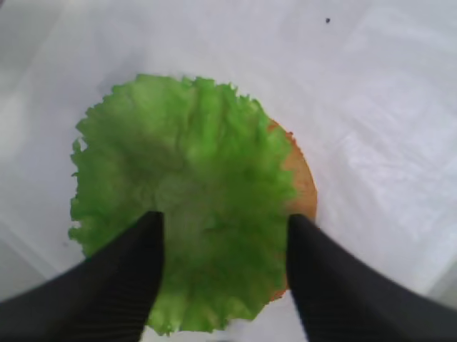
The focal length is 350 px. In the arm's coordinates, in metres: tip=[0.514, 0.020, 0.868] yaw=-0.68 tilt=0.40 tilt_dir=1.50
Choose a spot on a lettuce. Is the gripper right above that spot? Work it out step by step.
Lettuce: pixel (181, 213)
Going straight down, the gripper lands at: (244, 215)
Gap right in the picture ≈ -0.028 m
Gap up in the picture ≈ -0.001 m
Picture right, in the arm's axes = (cos(yaw), sin(yaw)) = (cos(-0.68), sin(-0.68)) = (0.778, -0.629)
Picture up, in the arm's axes = (-sin(yaw), cos(yaw)) = (0.629, 0.778)
Move = gap right × picture right + gap up × picture up = -0.028 × (0.778, -0.629) + (-0.001) × (0.629, 0.778) = (-0.022, 0.017) m
New position = tip + move = (0.514, 0.020) + (-0.022, 0.017) = (0.492, 0.037) m
Distance to move = √((-0.022)² + 0.017²) = 0.028 m
Lined up (within 0.02 m)? 0.028 ≥ 0.02, so no
